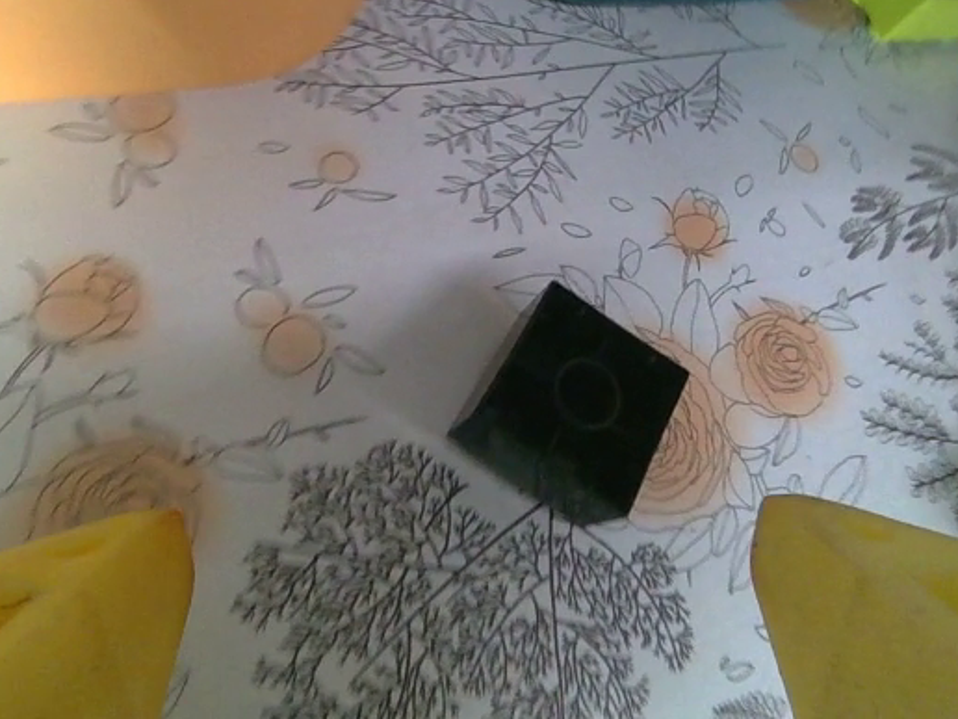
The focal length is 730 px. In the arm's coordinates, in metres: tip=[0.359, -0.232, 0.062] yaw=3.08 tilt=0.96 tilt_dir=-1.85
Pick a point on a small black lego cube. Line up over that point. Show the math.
Small black lego cube: at (572, 400)
Spot straight below the gripper: (401, 569)
Offset right in the image: about 0.025 m
Offset up in the image: about 0.027 m
Image right, in the arm's axes = (cos(yaw), sin(yaw)) = (cos(3.08), sin(3.08)) = (-0.998, 0.062)
Image up, in the arm's axes = (-sin(yaw), cos(yaw)) = (-0.062, -0.998)
Move = offset right * image right + offset up * image up = 0.025 * (-0.998, 0.062) + 0.027 * (-0.062, -0.998) = (-0.027, -0.025) m
Target = tip + move = (0.359, -0.232) + (-0.027, -0.025) = (0.332, -0.257) m
Length of the move = sqrt((-0.027)^2 + (-0.025)^2) = 0.037 m
Lined up before moving (within 0.02 m)? 0.037 >= 0.02, so no
